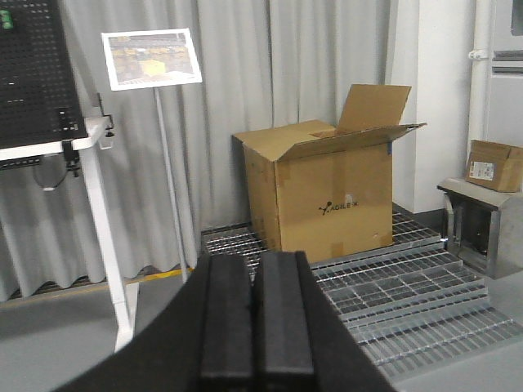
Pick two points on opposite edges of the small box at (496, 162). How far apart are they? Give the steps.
Actual span ≈ 19.6 cm
Edge pixels: (492, 189), (499, 144)
Span in the image = √((499 - 492)² + (189 - 144)²) = 46 px
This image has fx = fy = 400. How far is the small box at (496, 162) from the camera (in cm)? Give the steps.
Distance from the camera = focal length · actual span / span in the image = 400 · 19.6 / 46 = 170.4 cm
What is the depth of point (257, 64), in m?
1.977
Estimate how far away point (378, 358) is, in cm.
137.7
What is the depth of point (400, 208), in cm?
232.1
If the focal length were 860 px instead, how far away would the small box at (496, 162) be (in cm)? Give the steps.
Distance from the camera = focal length · actual span / span in the image = 860 · 19.6 / 46 = 366.4 cm
